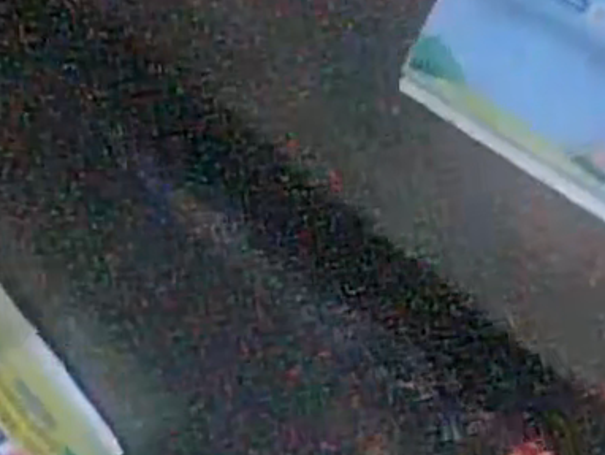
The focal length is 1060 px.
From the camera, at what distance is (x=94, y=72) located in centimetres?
85.5

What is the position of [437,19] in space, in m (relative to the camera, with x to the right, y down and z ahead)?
(0.080, -0.123, 0.620)

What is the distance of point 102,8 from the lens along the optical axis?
832 mm

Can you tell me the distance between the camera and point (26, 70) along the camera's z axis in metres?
0.90

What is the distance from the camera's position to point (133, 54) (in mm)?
828

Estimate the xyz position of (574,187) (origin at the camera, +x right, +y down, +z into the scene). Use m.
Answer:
(0.150, -0.022, 0.575)

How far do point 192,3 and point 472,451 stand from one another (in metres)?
0.38

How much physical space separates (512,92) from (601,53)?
55 mm

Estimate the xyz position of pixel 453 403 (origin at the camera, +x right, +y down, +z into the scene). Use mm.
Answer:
(101, 117, 707)

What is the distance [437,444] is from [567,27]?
290mm

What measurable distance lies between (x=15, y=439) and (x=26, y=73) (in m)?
0.30

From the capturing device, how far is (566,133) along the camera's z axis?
577 millimetres

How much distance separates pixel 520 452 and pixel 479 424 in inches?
1.27

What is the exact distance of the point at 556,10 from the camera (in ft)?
1.90

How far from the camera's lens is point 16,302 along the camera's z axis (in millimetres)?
985

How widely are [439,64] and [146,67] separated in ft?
0.94

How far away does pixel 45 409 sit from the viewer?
0.92 m

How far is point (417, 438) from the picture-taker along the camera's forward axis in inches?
27.99
